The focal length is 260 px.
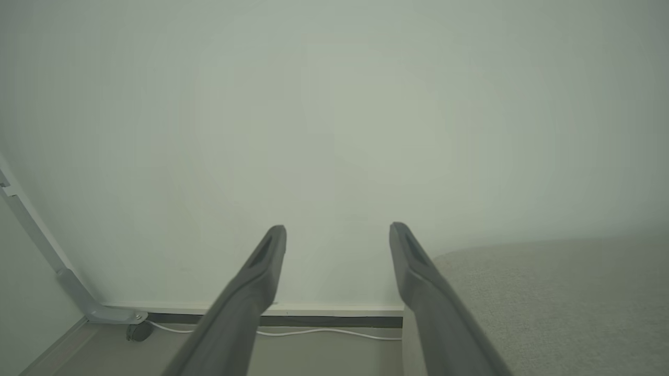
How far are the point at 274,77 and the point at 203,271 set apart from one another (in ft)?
1.74

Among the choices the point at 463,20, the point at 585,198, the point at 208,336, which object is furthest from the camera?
the point at 585,198

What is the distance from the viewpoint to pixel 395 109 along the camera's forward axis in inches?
17.18

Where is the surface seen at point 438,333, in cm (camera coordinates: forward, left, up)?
(6.6, -2.7, -3.2)

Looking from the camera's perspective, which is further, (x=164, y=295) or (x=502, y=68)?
(x=164, y=295)

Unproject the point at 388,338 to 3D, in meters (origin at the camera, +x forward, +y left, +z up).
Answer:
(0.660, -0.141, -0.333)

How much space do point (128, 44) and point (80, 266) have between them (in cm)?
68.2

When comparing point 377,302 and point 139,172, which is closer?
point 139,172

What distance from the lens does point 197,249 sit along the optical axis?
652 millimetres

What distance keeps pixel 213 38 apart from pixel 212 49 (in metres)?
0.02

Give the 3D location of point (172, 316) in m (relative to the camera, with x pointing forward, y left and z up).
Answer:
(0.784, 0.496, -0.331)

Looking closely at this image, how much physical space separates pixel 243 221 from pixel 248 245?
0.07 meters

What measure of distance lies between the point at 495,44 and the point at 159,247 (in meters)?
0.83

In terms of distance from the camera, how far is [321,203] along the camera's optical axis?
1.777 feet

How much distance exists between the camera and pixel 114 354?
717 millimetres

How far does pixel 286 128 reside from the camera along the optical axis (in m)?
0.48

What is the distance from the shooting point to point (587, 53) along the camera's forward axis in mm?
358

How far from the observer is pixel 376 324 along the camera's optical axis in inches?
26.99

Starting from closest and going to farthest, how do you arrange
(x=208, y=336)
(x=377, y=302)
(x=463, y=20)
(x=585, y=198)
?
(x=208, y=336)
(x=463, y=20)
(x=585, y=198)
(x=377, y=302)

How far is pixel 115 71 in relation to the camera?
18.25 inches

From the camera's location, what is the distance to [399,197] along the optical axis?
0.51 meters

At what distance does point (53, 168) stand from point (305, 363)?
76.7cm

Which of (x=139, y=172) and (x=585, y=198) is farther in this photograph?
(x=139, y=172)
